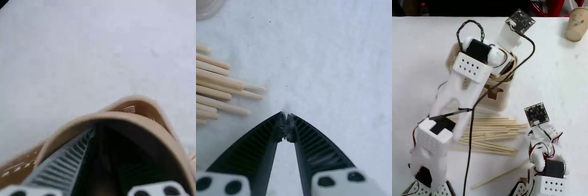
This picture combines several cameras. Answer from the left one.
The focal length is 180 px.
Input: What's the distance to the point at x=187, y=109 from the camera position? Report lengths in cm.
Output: I'd say 24.1 centimeters.
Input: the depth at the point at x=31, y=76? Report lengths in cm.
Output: Around 29.1 centimeters.
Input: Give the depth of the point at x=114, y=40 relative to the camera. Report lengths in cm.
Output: Its depth is about 27.0 centimeters.
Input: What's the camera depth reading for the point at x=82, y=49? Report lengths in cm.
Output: 27.8 centimeters or so.
